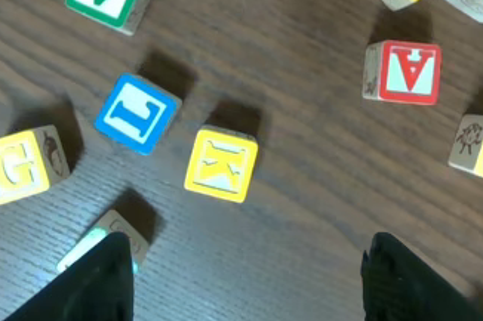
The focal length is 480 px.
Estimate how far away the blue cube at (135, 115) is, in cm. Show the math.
Real size: about 3.2 cm
Edge pixels: (121, 142), (153, 84)
Size in pixels = sqrt((153 - 121)^2 + (142 - 84)^2) = 66 px
Distance = focal length * real size / size in pixels = 480 * 3.2 / 66 = 23.3 cm
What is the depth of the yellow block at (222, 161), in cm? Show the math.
Real size: about 3.1 cm
Edge pixels: (213, 195), (230, 132)
Size in pixels = sqrt((230 - 213)^2 + (195 - 132)^2) = 65 px
Distance = focal length * real size / size in pixels = 480 * 3.1 / 65 = 22.9 cm
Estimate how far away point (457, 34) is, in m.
0.265
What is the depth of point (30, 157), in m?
0.228
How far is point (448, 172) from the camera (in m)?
0.265
